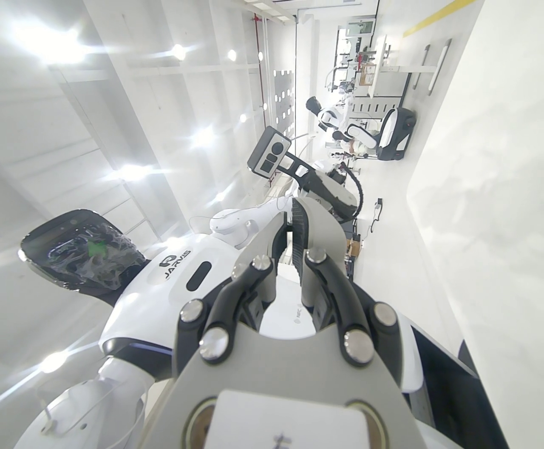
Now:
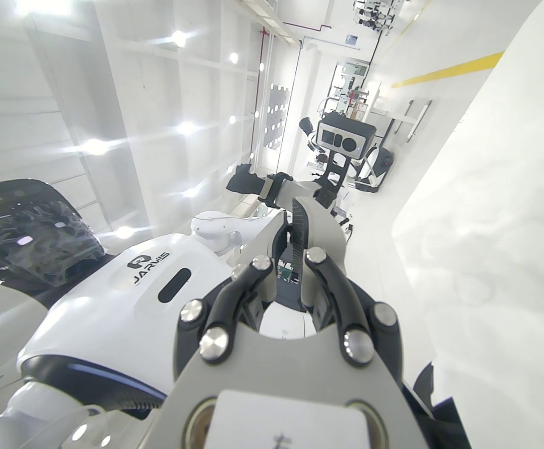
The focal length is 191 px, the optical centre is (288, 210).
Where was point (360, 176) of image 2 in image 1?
[381, 145]
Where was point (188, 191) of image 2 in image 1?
[218, 195]
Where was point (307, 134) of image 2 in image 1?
[317, 114]
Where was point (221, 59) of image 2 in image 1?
[221, 60]
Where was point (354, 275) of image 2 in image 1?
[387, 250]
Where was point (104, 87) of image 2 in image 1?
[127, 118]
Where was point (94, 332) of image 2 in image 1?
[143, 318]
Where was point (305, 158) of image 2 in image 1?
[321, 139]
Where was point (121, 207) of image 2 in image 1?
[165, 220]
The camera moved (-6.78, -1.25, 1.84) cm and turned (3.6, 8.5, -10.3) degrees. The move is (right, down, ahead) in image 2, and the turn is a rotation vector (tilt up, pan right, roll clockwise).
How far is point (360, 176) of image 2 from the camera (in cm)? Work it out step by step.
In image 1: (381, 145)
Lens distortion: small
With the camera's turn undone = (381, 145) rotated by (-3.6, -8.5, 10.3) degrees = (355, 175)
Parallax in x = 355 - 360 = -5 px, too small to triangulate
Depth ~ 291.2 cm
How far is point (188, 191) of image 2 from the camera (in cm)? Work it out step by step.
In image 1: (218, 195)
Lens distortion: small
With the camera's turn undone = (218, 195) rotated by (-3.6, -8.5, 10.3) degrees = (187, 191)
Parallax in x = 187 - 188 = -1 px, too small to triangulate
Depth ~ 522.4 cm
